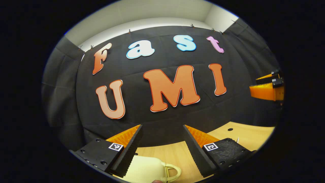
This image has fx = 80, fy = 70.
(1) Work out how far pixel <178, 56> is from the camera's viewpoint.
Solution: approximately 55.0 cm
(2) I want to know how far pixel <148, 94> is from the camera.
Solution: approximately 53.8 cm
(3) I want to know how far pixel <135, 122> is from the camera.
Solution: approximately 53.8 cm
(4) Report the depth value at pixel <114, 115>.
Solution: approximately 53.3 cm
